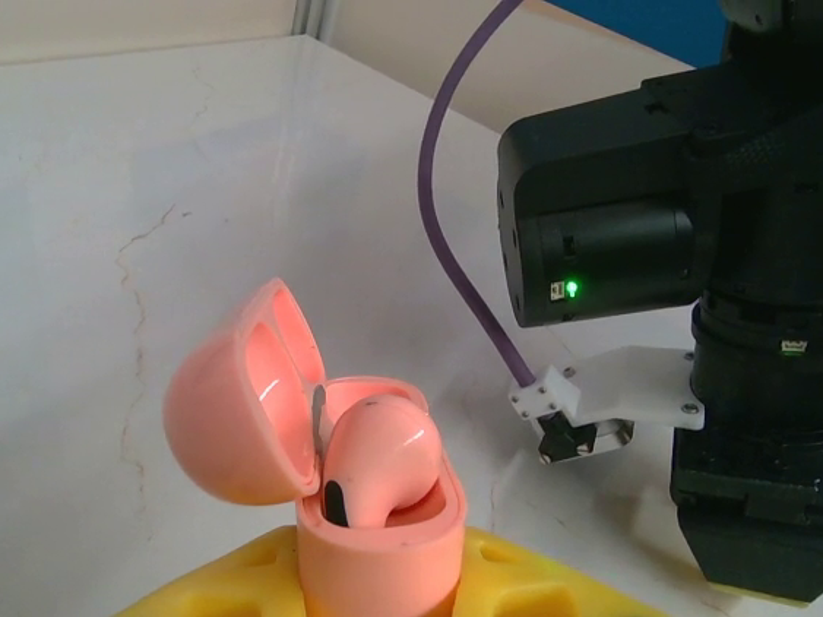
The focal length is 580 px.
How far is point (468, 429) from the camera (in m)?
0.297
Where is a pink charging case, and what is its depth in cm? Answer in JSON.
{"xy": [379, 585], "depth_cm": 6.4}
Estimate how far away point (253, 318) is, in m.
0.078
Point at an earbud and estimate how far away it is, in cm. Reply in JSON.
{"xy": [386, 445], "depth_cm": 6.9}
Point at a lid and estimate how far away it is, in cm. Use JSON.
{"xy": [243, 432], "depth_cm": 6.5}
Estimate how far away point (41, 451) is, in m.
0.224
